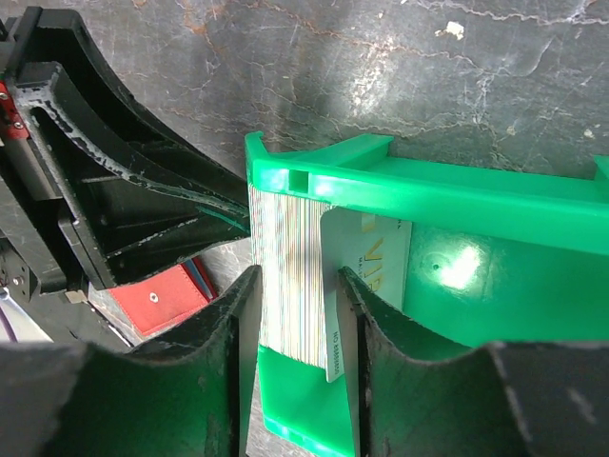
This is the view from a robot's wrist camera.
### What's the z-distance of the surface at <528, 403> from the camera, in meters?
0.031 m

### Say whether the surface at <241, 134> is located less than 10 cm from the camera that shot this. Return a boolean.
false

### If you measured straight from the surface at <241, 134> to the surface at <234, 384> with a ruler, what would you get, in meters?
0.157 m

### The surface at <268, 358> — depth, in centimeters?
18.2 cm

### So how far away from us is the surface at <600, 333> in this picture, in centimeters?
15.7 cm

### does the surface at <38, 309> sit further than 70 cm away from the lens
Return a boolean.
false

